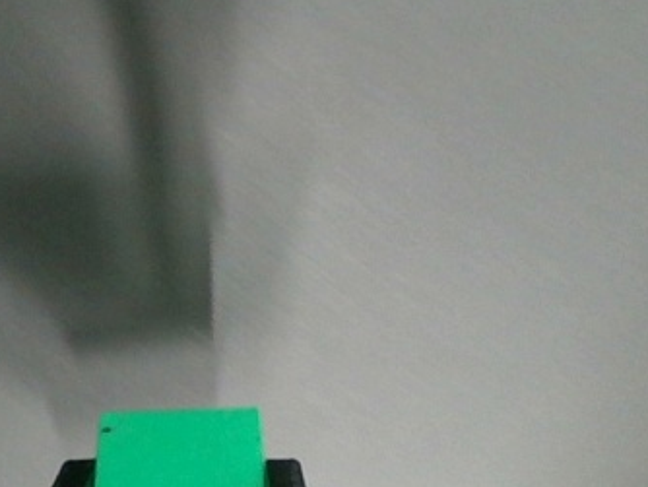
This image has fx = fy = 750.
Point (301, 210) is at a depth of 15.9 cm.
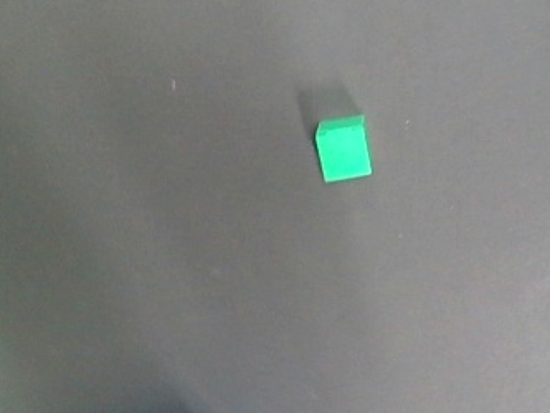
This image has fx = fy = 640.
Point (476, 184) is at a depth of 49.3 cm.
